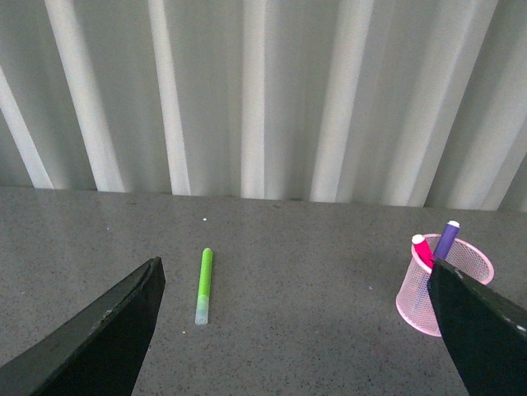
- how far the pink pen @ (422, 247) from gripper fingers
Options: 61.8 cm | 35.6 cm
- 35.6 cm
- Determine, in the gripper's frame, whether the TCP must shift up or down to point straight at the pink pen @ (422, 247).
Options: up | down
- down
